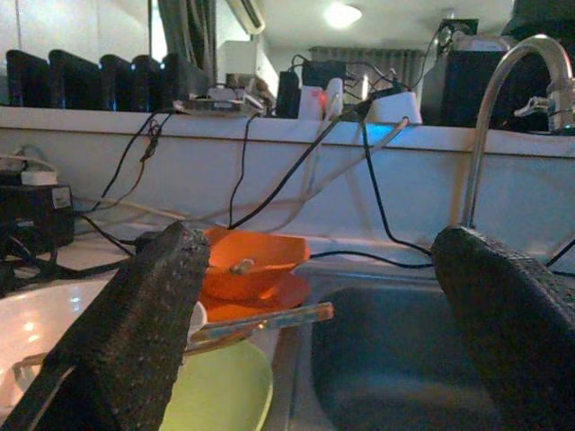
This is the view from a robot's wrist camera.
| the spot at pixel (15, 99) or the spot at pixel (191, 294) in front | the spot at pixel (191, 294) |
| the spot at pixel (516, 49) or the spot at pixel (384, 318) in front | the spot at pixel (516, 49) |
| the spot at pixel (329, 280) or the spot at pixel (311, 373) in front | the spot at pixel (311, 373) |
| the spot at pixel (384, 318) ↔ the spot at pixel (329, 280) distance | 10.1 cm |
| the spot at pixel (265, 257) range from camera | 50.8 cm |
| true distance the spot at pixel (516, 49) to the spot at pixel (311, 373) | 44.4 cm |
